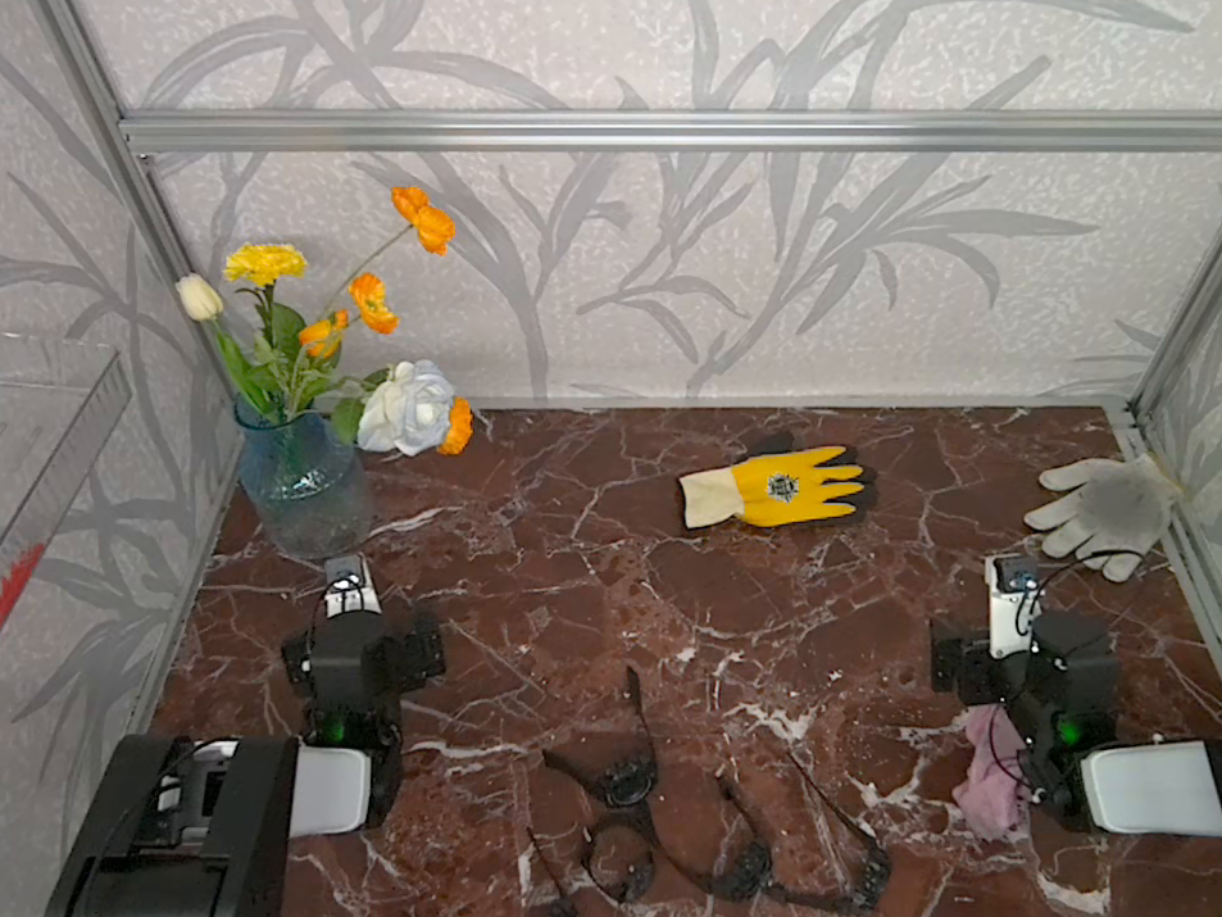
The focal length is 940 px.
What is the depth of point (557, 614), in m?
1.032
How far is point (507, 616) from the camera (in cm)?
103.7
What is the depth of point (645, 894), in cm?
84.7
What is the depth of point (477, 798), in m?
0.903
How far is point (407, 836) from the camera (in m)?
0.880
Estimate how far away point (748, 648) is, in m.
1.007
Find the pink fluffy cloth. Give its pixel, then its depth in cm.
(993, 793), 84.8 cm
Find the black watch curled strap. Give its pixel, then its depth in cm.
(623, 856), 86.8 cm
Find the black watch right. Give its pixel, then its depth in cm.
(867, 897), 80.3 cm
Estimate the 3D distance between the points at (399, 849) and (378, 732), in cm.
19.1
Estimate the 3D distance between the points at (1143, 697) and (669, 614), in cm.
49.7
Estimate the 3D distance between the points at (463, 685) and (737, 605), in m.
0.307
